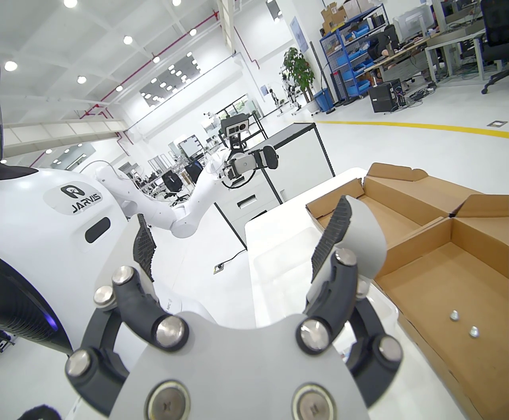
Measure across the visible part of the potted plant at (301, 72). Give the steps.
True span ≈ 44.4 cm
Opposite edges: (293, 78), (310, 68)
Span in pixels = sqrt((310 - 293)^2 + (78 - 68)^2) = 20 px
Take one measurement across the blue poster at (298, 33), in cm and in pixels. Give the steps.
True span ≈ 66.6 cm
Opposite edges: (292, 19), (305, 51)
Span in pixels = sqrt((305 - 292)^2 + (51 - 19)^2) = 35 px
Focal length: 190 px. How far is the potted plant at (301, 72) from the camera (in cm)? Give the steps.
Depth = focal length * true span / span in pixels = 190 * 44.4 / 20 = 421.8 cm
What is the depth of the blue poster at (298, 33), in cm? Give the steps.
Depth = focal length * true span / span in pixels = 190 * 66.6 / 35 = 361.5 cm
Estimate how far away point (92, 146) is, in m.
5.818
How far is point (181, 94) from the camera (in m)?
5.907
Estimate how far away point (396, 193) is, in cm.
52.2
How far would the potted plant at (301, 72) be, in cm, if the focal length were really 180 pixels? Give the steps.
Depth = focal length * true span / span in pixels = 180 * 44.4 / 20 = 399.6 cm
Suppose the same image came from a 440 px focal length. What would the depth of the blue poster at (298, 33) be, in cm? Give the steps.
Depth = focal length * true span / span in pixels = 440 * 66.6 / 35 = 837.3 cm
